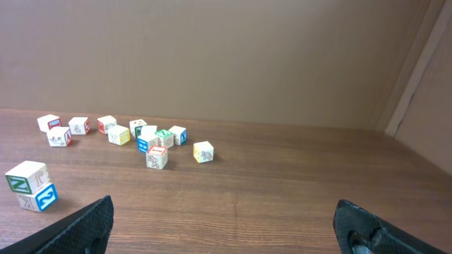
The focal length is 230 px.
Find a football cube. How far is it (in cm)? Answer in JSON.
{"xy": [58, 134], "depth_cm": 44.3}
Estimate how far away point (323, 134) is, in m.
0.62
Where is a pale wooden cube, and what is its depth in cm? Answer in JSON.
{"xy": [27, 177], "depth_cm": 28.1}
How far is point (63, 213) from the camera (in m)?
0.31
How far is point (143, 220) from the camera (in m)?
0.31
